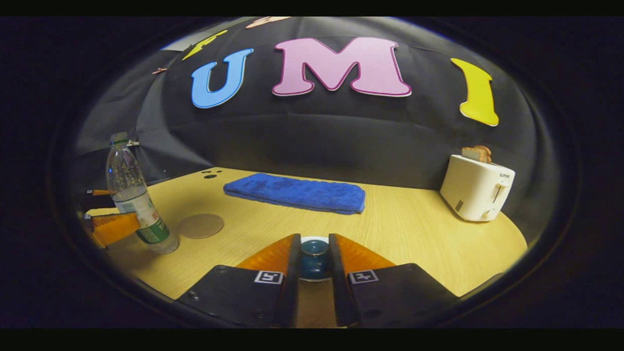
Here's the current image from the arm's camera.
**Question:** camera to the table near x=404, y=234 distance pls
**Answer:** About 8.3 inches.

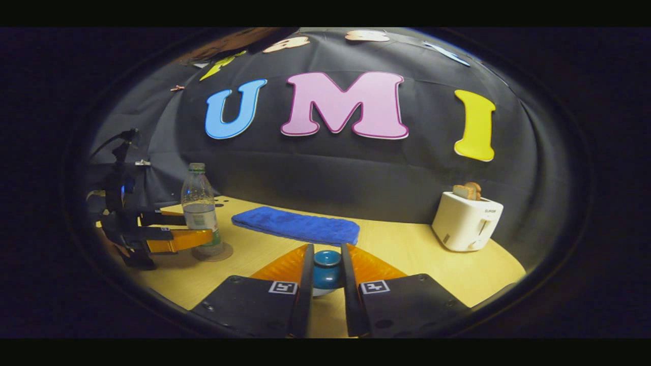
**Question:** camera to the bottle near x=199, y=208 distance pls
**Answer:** About 7.1 inches.

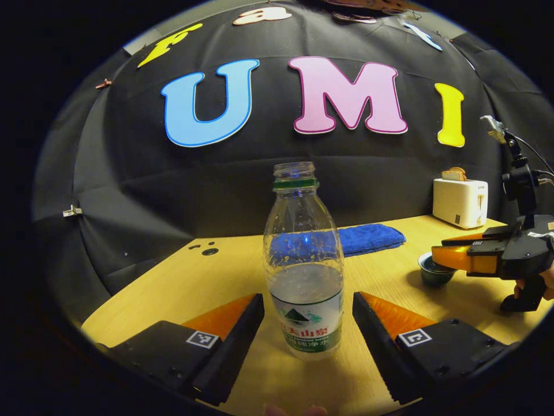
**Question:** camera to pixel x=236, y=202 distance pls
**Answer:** About 22.2 inches.

